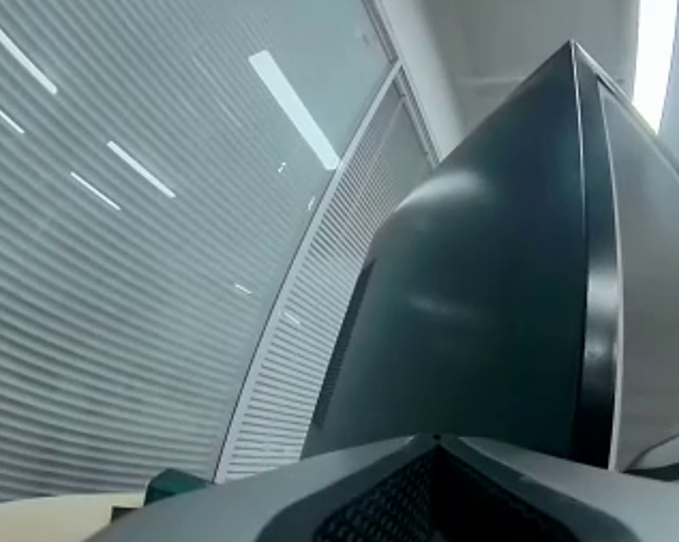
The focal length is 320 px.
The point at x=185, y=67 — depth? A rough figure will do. 26 in
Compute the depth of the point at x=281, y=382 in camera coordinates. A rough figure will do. 37 in
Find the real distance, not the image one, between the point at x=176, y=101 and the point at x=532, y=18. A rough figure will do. 85 in
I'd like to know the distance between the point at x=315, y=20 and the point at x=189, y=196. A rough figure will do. 29 in
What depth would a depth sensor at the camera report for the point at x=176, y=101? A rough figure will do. 26 in
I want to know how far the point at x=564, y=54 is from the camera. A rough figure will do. 6 in
